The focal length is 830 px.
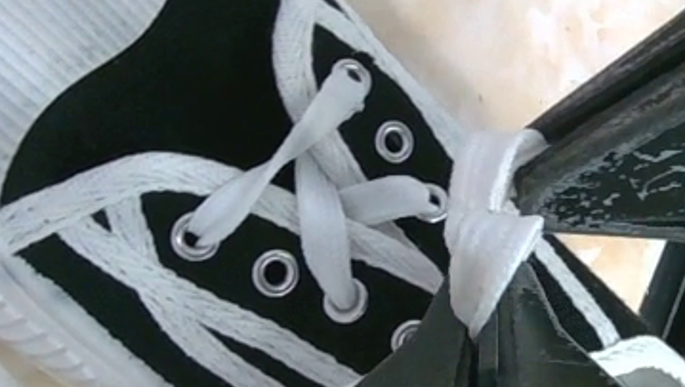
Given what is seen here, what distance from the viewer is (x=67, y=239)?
0.151 meters

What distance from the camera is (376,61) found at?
0.567ft

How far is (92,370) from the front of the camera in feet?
0.534

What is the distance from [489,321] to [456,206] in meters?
0.035

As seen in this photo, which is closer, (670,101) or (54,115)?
(670,101)

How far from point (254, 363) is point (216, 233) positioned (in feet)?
0.084

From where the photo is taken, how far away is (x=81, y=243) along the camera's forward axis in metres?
0.151

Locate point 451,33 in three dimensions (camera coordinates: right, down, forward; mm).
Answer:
(33, -48, 247)

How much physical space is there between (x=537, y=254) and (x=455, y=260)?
0.114 feet

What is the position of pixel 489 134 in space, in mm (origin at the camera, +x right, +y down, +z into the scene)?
(27, -11, 148)

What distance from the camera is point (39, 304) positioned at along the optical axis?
6.14 inches

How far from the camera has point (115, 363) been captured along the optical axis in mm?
161

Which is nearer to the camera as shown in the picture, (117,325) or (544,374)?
(544,374)

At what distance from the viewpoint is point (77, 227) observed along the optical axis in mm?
151

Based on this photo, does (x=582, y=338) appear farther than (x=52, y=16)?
Yes

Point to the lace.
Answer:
(491, 222)

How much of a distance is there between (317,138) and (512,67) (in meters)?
0.119

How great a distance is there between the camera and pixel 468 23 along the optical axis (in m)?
0.250

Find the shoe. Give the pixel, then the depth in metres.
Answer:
(147, 82), 0.156 metres
